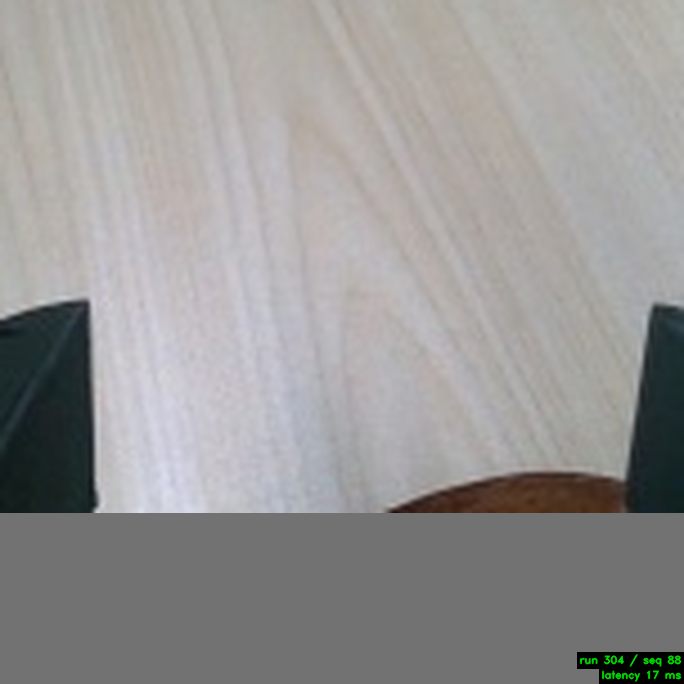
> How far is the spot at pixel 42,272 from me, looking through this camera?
18.6 cm.
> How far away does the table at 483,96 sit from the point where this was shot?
18.7 cm.
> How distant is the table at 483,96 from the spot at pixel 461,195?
2.2 cm.
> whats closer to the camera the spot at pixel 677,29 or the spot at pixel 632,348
The spot at pixel 632,348.
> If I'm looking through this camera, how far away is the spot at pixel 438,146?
18.3 cm.
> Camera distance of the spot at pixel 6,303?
18.4 cm.
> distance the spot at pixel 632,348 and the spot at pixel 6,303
11.3 cm.
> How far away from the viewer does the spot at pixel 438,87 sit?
19.0 cm.
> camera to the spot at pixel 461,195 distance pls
17.7 cm.
